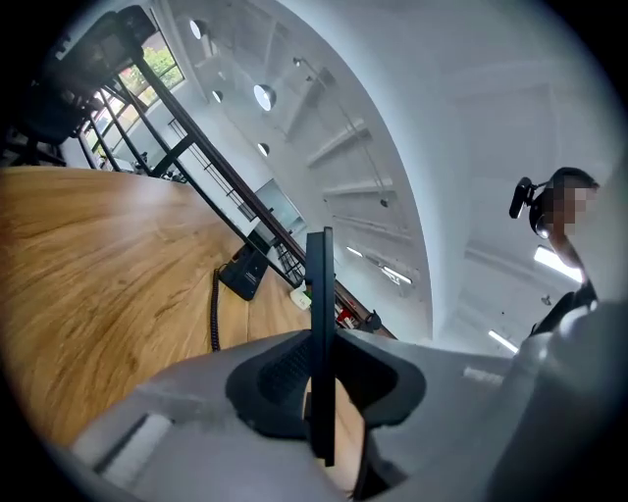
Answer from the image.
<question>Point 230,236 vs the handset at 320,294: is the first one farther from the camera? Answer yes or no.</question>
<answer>yes</answer>
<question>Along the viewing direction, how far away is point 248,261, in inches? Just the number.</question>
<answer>18.9</answer>
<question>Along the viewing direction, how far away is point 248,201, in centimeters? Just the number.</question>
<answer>84.6</answer>
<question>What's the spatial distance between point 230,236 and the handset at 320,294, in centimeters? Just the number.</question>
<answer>74.8</answer>
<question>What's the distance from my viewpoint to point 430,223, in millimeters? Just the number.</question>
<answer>1499</answer>
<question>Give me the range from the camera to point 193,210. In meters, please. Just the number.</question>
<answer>0.500</answer>
